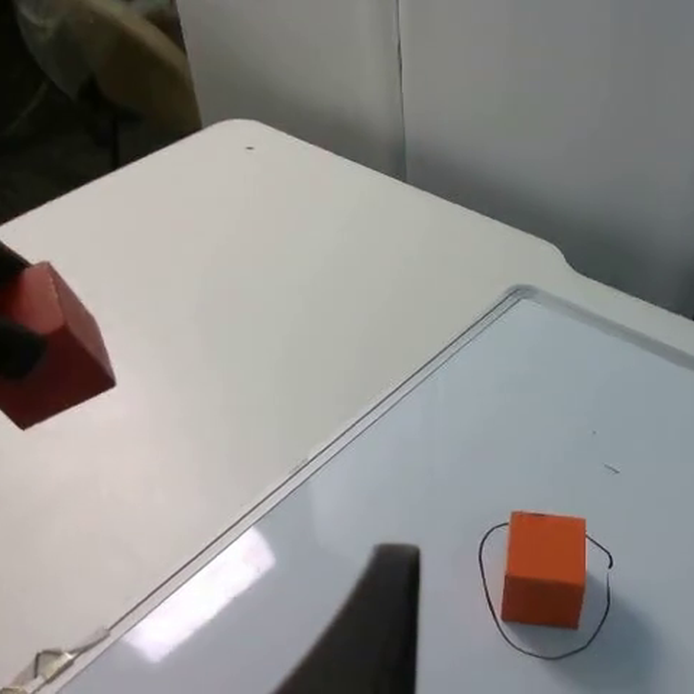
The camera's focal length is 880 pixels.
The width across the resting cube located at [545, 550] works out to 5 cm.
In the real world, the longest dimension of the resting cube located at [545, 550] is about 7 cm.
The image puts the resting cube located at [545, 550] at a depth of 54 cm.
